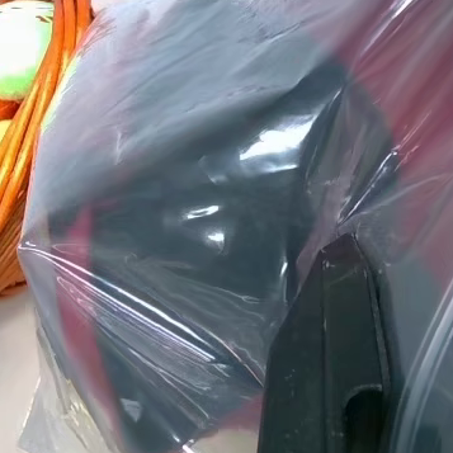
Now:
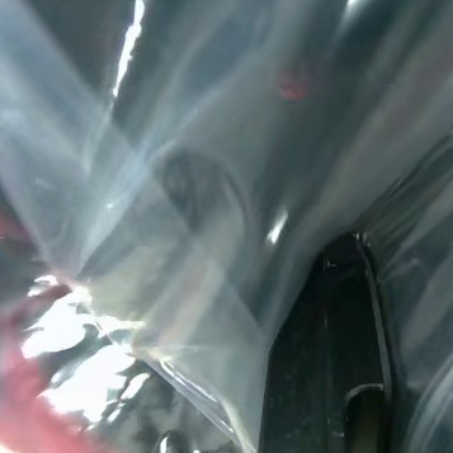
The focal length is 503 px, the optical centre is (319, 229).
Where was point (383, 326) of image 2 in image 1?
on the gripper
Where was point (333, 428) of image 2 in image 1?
on the gripper
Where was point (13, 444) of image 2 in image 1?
hidden
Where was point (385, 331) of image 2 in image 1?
on the gripper
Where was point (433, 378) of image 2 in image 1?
on the gripper
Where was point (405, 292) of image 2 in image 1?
moved
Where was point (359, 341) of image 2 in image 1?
on the gripper
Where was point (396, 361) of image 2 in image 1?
on the gripper
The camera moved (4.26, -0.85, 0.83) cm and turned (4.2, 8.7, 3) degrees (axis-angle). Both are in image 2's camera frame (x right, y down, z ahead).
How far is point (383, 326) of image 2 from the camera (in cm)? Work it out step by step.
Same point in image 1: it moves with the camera, so can't triangulate
Depth by eye ≈ 7.2 cm
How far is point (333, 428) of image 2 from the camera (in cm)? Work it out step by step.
Same point in image 1: it moves with the camera, so can't triangulate
Depth by eye ≈ 5.9 cm
